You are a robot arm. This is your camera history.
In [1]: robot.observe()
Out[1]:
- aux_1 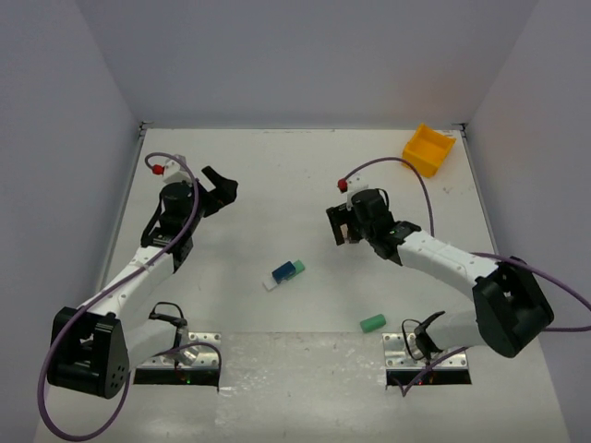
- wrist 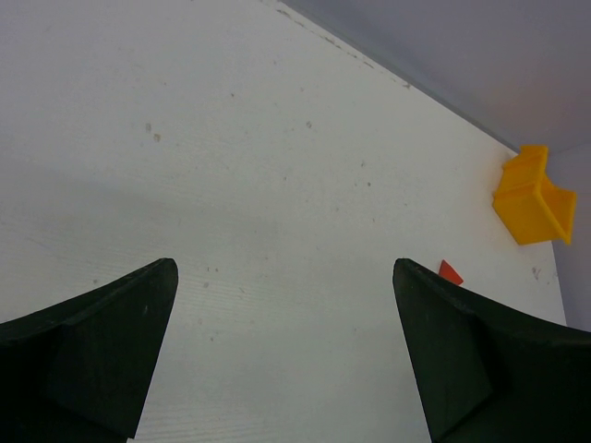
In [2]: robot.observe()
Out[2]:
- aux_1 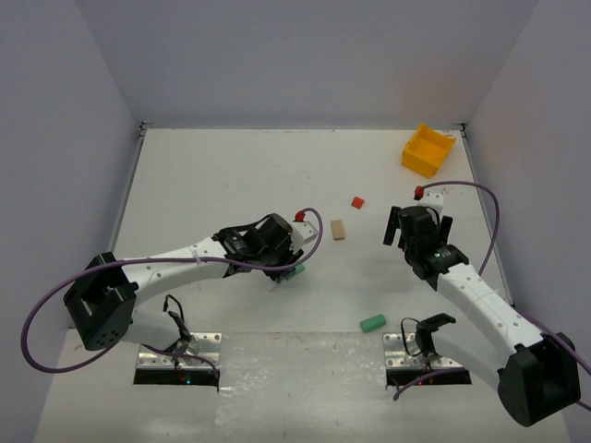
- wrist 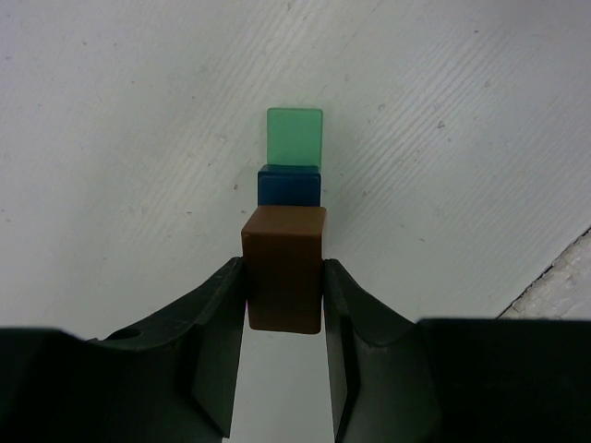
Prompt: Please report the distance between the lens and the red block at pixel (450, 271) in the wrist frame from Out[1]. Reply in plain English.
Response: About 50.2 cm.

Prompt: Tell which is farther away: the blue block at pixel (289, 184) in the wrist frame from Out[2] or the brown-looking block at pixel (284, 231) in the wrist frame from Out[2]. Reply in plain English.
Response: The blue block, it's more distant.

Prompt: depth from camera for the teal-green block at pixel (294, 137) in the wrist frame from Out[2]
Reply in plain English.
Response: The camera is 19.6 cm from the teal-green block at pixel (294, 137) in the wrist frame from Out[2].

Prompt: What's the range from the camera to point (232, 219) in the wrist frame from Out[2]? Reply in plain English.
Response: 22.2 cm or so.

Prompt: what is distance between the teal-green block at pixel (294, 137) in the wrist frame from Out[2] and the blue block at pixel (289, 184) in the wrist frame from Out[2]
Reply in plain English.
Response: Just about 4.0 cm.

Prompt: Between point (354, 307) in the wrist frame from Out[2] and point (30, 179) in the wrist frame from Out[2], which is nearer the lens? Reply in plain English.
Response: That's point (354, 307) in the wrist frame from Out[2].

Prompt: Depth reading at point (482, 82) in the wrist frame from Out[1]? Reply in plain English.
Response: Somewhere near 61.3 cm.

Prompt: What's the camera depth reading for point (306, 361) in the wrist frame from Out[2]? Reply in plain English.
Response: It's about 24.8 cm away.

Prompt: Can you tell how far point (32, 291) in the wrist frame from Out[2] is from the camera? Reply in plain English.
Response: Its depth is about 23.5 cm.

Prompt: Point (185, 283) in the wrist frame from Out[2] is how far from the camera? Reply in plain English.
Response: Its depth is about 23.3 cm.

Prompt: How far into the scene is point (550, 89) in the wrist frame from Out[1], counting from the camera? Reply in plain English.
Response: Around 62.3 cm.

